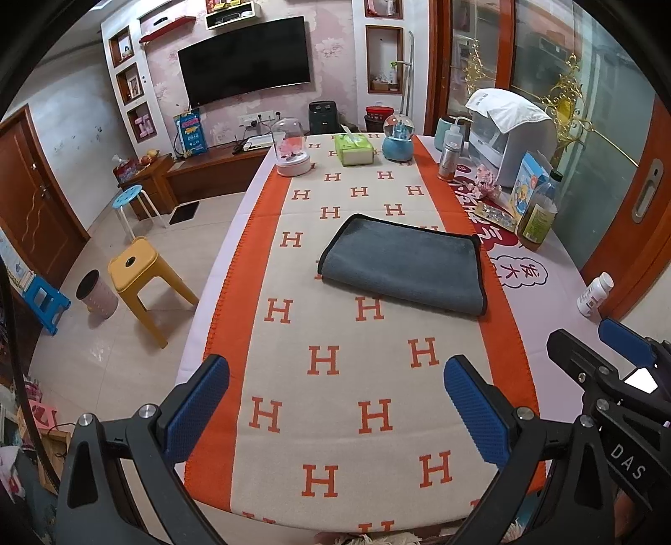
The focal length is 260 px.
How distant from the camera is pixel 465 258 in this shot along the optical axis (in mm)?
451

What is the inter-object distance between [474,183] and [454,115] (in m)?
1.063

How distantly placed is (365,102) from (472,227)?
1785 mm

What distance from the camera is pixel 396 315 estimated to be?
40.3cm

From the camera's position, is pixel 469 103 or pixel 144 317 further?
pixel 144 317

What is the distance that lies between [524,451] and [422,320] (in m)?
0.359

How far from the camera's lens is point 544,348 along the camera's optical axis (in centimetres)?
33.4

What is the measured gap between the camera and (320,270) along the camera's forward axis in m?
0.444

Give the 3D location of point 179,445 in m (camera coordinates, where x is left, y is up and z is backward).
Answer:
(0.051, -0.053, -0.061)

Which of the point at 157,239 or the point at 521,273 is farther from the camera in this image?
the point at 157,239

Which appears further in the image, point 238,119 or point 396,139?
point 238,119

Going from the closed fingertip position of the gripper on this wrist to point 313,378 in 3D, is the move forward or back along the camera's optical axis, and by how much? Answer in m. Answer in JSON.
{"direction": "forward", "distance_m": 0.217}

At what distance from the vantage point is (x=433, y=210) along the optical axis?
0.570 meters

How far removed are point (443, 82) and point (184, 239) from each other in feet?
6.999

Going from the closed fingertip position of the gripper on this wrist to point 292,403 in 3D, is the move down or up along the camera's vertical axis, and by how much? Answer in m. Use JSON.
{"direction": "down", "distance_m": 0.129}

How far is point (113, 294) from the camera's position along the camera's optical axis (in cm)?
137.0

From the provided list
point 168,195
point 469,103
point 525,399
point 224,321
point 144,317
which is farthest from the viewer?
point 168,195

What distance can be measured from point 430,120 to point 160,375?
2253mm

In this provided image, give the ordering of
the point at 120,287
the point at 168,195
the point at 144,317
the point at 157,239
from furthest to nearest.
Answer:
the point at 168,195 > the point at 157,239 > the point at 144,317 > the point at 120,287

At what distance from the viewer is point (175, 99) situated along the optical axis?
5.102 feet

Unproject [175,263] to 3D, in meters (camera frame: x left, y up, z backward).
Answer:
(1.131, 0.146, -1.596)

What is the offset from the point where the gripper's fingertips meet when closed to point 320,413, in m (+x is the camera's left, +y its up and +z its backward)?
(0.018, -0.139, -0.186)

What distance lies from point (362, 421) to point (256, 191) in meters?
0.624

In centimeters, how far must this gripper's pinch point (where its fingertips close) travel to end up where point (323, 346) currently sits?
25.5

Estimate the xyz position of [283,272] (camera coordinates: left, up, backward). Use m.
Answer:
(0.094, 0.022, -0.474)

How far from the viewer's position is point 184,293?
123.0 cm

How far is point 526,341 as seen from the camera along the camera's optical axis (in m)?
0.348
